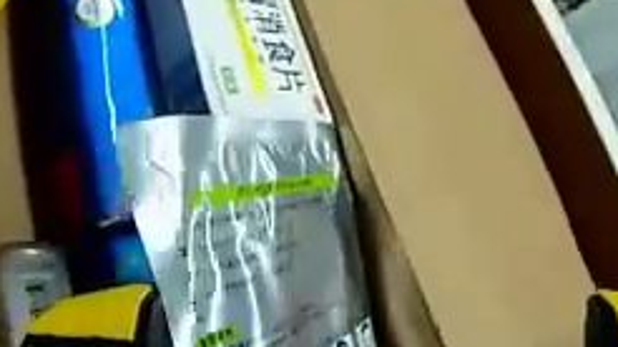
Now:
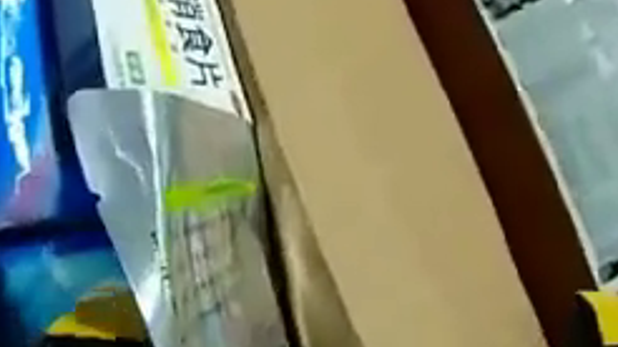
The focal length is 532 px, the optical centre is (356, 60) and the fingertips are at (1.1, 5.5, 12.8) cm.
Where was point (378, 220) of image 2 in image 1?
[449, 208]
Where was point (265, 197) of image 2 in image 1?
[350, 187]
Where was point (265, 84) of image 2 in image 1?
[343, 88]
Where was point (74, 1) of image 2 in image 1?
[169, 23]
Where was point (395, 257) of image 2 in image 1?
[465, 242]
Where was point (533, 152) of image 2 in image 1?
[595, 146]
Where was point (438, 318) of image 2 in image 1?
[504, 296]
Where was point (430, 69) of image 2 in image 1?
[495, 67]
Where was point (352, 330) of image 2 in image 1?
[425, 307]
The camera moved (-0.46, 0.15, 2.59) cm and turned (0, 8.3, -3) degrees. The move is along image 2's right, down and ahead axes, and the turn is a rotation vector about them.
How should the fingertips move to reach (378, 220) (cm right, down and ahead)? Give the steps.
Same point in image 1: (449, 208)
Lens distortion: too large to triangulate
Depth ≈ 21.0 cm
Right of the camera ≈ 0.9 cm
Down from the camera ≈ 6.5 cm
Offset = (right, down, depth) - fingertips = (0.9, 6.5, 21.0) - (1.1, 5.5, 12.8) = (-0.2, 1.0, 8.2) cm
Would the fingertips close on that exact spot? no
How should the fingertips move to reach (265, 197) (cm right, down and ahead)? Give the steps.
Same point in image 1: (350, 187)
Lens distortion: too large to triangulate
Depth ≈ 18.4 cm
Right of the camera ≈ -3.3 cm
Down from the camera ≈ 4.9 cm
Offset = (right, down, depth) - fingertips = (-3.3, 4.9, 18.4) - (1.1, 5.5, 12.8) = (-4.4, -0.6, 5.6) cm
Would the fingertips close on that exact spot? no
